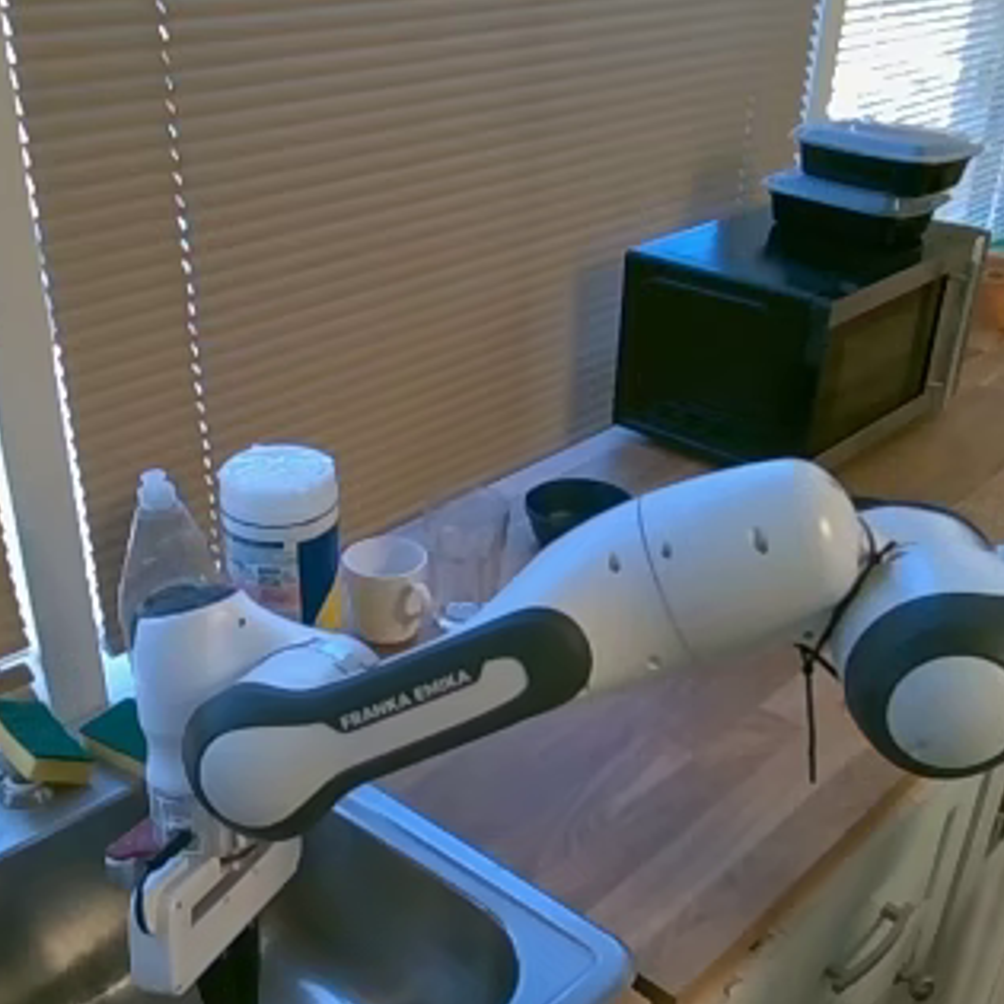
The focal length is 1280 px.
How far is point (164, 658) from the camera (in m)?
0.858
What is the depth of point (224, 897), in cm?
91.5
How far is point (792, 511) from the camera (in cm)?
71.9
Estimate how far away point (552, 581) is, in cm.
75.2
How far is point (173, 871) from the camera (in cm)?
87.5
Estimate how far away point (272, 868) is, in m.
0.983
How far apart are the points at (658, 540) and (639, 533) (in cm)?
1.3
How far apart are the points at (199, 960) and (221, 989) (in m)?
0.076
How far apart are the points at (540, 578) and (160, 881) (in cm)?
33.2
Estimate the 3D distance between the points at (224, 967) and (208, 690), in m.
0.221
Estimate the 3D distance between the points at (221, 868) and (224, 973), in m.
0.089
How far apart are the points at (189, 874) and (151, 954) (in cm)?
5.7
